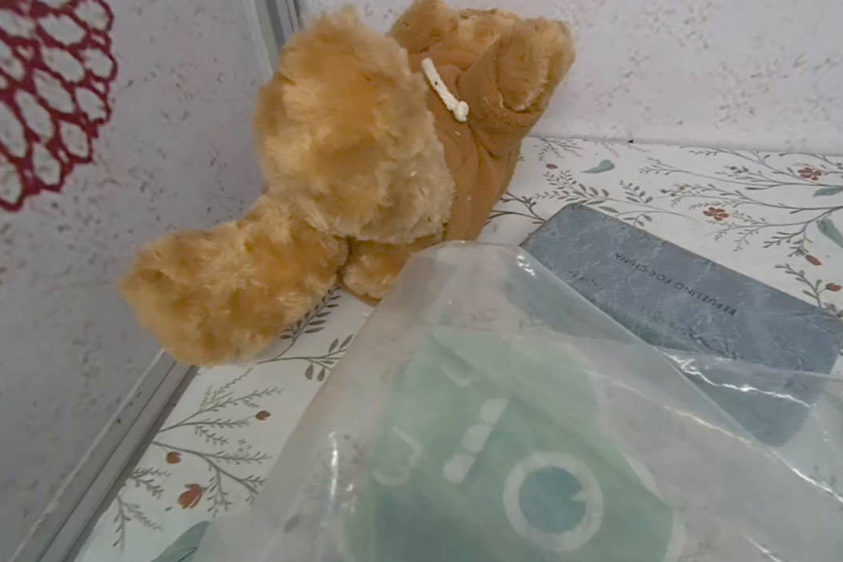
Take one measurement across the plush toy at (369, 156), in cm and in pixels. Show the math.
Actual span: about 25.9 cm
Endpoints: (225, 362), (473, 10)
Span in pixels = sqrt((473 - 225)^2 + (362 - 10)^2) = 431 px
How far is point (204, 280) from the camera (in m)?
0.239
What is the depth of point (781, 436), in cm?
24.1
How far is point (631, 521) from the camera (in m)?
0.228
